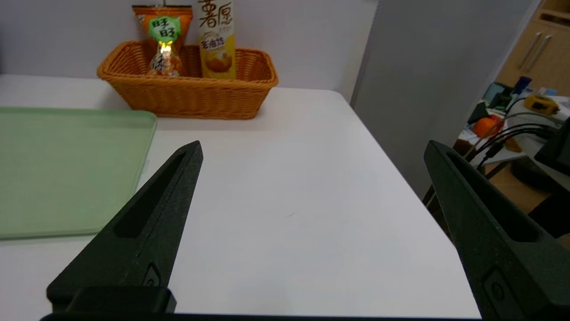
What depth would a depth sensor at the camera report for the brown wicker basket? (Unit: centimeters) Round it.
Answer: 52 cm.
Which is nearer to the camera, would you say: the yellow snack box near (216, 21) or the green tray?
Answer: The green tray.
